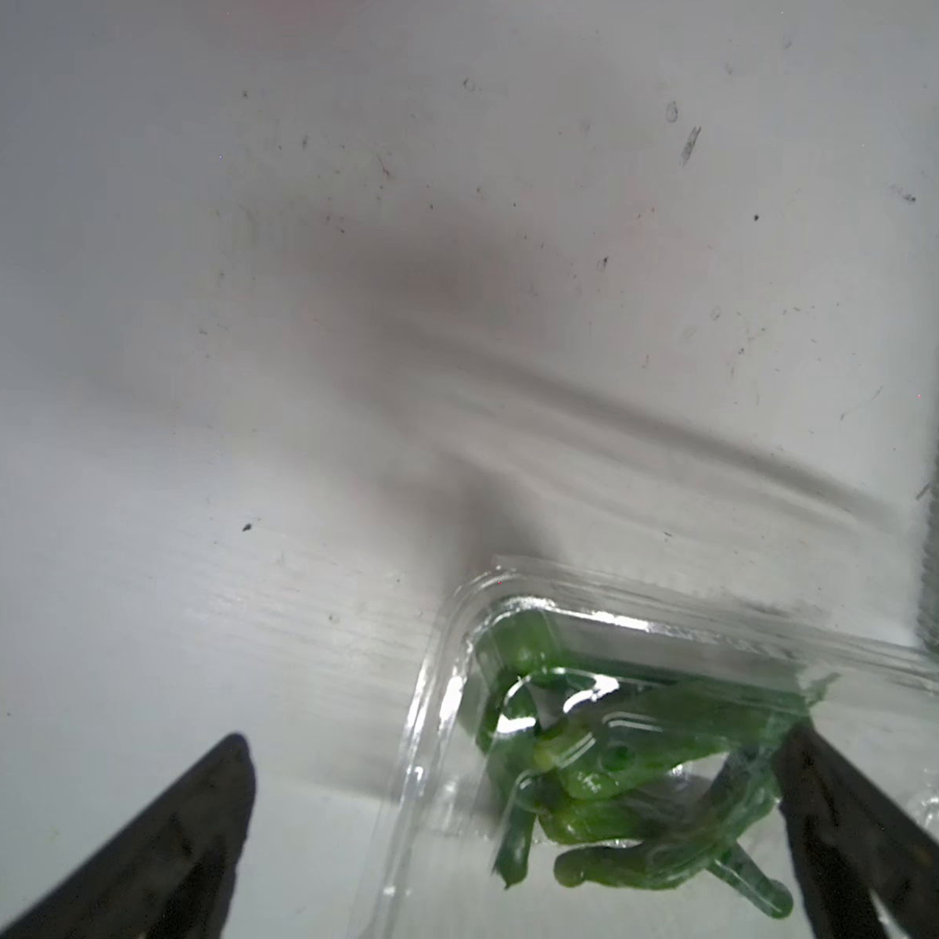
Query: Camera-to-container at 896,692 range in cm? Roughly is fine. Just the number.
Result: 22
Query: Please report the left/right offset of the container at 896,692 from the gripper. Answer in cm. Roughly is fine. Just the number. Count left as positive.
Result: -17
